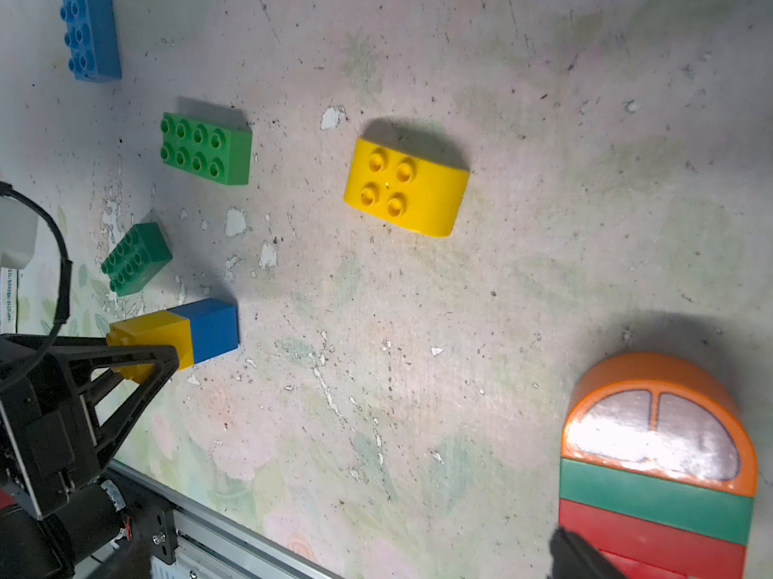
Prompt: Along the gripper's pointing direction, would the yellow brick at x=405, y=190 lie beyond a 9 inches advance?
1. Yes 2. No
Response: 2.

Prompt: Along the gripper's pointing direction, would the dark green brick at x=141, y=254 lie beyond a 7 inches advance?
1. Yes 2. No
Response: 1.

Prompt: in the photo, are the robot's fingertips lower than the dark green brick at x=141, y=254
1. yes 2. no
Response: 1.

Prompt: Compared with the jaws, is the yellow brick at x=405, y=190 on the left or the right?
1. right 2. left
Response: 1.

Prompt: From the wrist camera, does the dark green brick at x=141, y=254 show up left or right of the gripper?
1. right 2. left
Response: 2.

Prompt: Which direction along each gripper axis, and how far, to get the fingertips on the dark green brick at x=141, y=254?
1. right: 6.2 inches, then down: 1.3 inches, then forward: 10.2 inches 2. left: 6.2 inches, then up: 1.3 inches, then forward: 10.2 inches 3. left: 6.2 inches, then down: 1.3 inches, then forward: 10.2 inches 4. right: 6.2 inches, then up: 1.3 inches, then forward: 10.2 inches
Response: 3.

